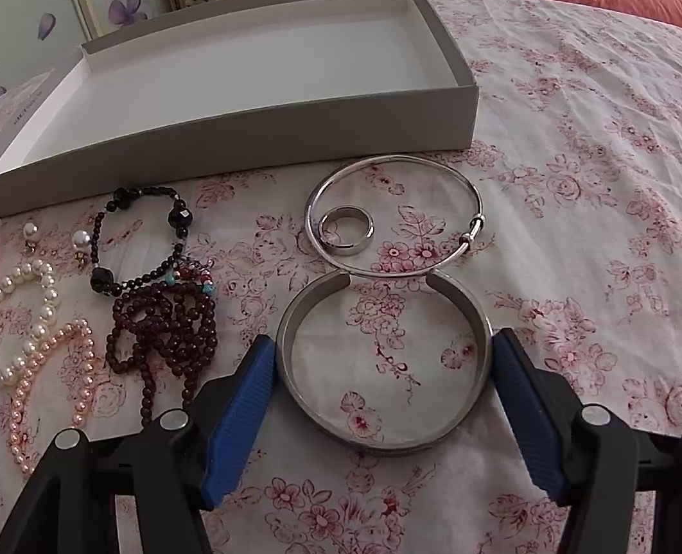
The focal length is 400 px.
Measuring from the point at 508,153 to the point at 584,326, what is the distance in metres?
0.093

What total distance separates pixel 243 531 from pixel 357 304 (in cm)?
8.5

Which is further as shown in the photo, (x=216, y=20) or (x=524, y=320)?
(x=216, y=20)

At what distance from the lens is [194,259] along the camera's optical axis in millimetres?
156

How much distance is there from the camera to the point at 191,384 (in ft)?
0.407

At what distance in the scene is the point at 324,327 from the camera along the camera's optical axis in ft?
0.437

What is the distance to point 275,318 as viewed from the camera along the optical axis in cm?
13.7

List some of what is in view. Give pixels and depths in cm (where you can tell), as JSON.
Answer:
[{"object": "black bead bracelet", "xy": [142, 232]}, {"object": "flowered sheet", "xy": [642, 219], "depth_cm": 13.8}, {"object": "dark red bead strand", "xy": [161, 328]}, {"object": "open metal cuff", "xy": [386, 360], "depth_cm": 12.4}, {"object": "small metal ring", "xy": [347, 230]}, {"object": "pink pearl strand", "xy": [46, 386]}]

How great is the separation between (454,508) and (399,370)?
0.047m

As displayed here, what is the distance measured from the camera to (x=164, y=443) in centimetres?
6.7

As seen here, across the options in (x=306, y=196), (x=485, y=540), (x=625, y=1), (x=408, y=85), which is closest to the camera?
(x=485, y=540)

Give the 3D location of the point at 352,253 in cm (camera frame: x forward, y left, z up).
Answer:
(14.8, -0.4, 0.9)

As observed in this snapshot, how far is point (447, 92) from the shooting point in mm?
145

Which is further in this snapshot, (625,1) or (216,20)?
(625,1)

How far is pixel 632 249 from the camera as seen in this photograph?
131 mm

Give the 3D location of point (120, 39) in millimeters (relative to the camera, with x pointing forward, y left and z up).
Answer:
(285, 219, 216)

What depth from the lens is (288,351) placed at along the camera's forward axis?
126 mm

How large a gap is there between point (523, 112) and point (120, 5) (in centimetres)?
185.8
